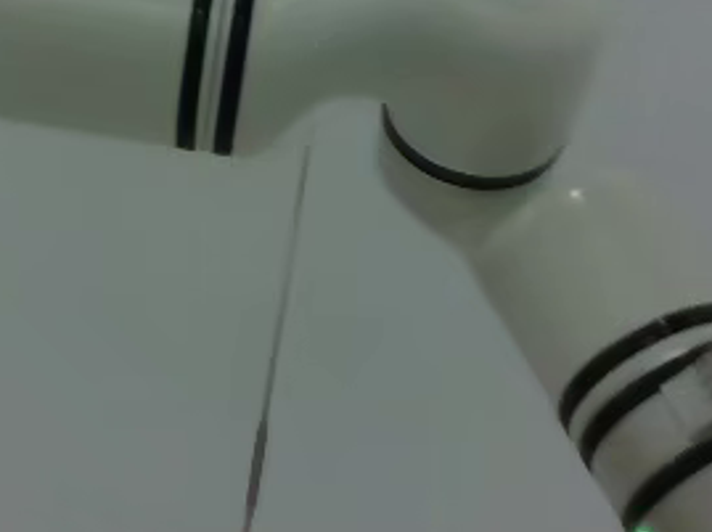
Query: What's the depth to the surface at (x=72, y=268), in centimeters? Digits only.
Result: 79.5
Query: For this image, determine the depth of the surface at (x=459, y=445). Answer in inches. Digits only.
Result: 33.4
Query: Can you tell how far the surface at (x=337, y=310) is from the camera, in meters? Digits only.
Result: 0.830
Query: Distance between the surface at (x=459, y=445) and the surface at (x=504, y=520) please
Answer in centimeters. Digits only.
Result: 4.7
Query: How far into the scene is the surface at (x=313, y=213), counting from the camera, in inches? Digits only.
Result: 32.5
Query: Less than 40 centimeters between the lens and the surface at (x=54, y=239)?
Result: No.
